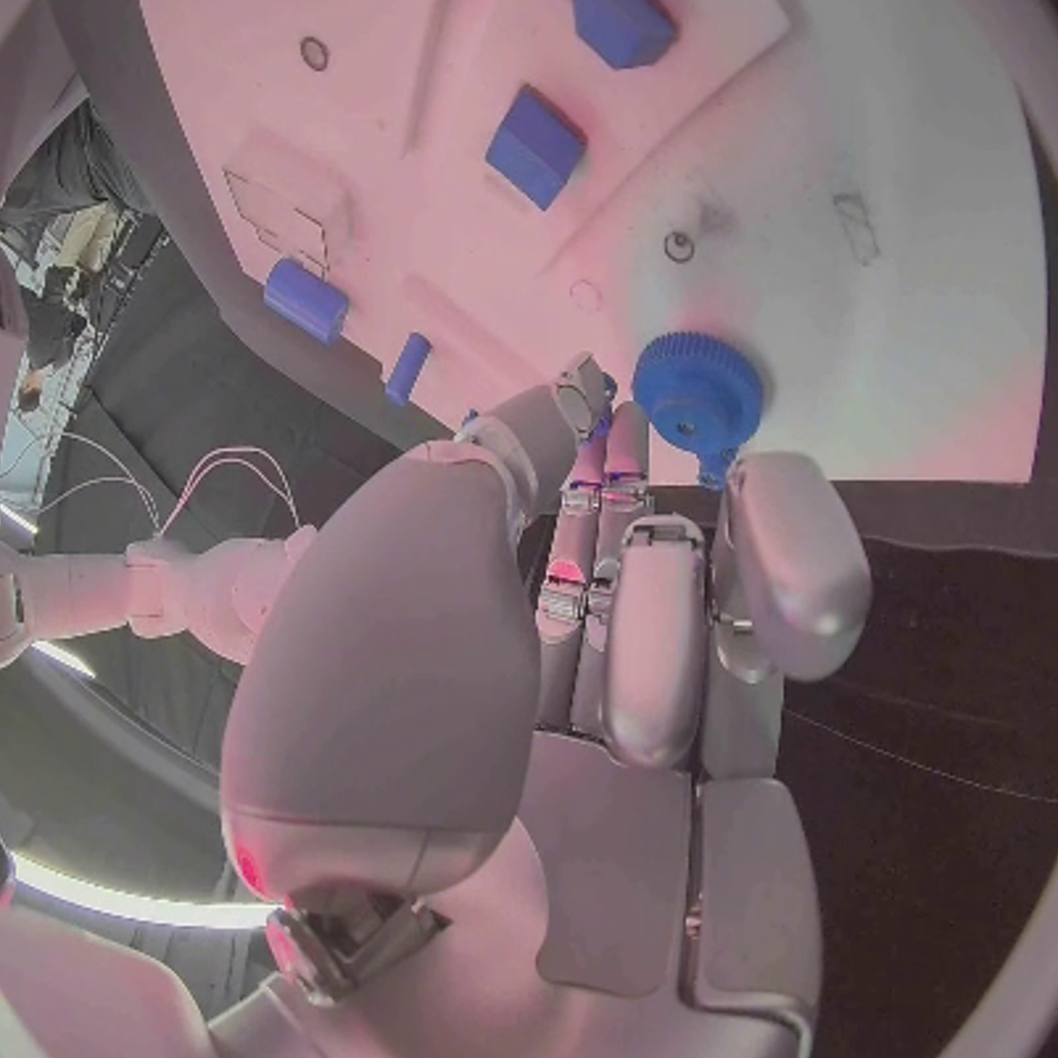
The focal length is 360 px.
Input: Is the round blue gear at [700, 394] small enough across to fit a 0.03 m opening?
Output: no
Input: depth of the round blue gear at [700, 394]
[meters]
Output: roughly 0.129 m
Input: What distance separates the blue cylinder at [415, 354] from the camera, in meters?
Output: roughly 0.213 m
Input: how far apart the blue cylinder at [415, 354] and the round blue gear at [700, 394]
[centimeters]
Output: roughly 16.6 cm
